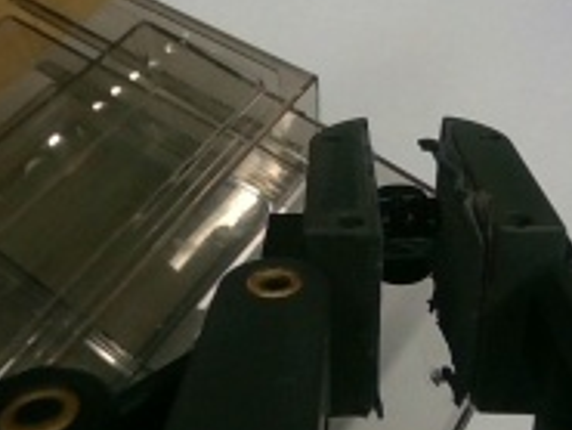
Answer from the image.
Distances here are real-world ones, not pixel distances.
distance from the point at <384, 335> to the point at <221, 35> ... 0.129 metres.
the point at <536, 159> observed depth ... 0.291 metres.
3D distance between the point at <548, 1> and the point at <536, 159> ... 0.107 metres.
